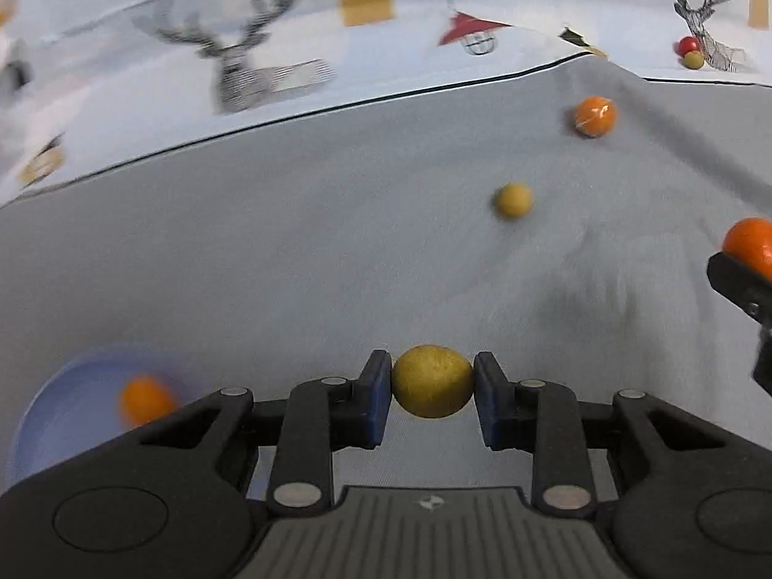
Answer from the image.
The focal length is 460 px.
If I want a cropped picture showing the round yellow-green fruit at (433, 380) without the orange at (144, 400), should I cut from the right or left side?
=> left
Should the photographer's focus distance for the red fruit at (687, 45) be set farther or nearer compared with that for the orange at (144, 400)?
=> farther
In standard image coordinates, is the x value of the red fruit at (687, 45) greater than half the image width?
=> yes
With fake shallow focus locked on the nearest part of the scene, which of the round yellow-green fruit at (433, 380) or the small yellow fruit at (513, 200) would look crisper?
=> the round yellow-green fruit
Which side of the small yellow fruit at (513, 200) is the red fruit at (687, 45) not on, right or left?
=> left
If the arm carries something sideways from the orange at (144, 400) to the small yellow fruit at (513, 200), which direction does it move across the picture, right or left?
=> right
